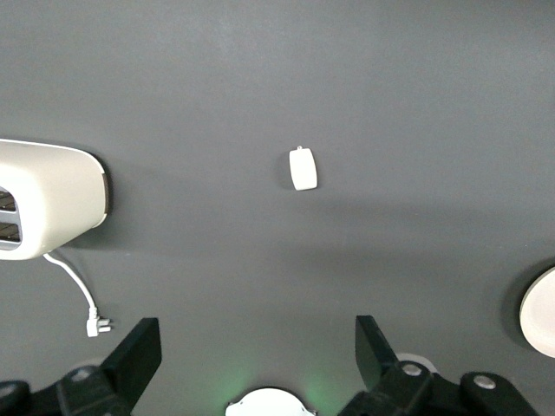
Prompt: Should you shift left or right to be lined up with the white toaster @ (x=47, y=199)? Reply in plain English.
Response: In the photo, the white toaster @ (x=47, y=199) is found to the left of the gripper.

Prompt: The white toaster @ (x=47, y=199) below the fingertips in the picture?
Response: No.

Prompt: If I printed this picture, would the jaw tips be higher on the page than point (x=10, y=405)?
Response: Yes.

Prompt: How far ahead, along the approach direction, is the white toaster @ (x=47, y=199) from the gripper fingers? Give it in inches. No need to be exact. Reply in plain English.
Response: Looking down the gripper's axis, the fingertips are behind the white toaster @ (x=47, y=199) by 10 in.

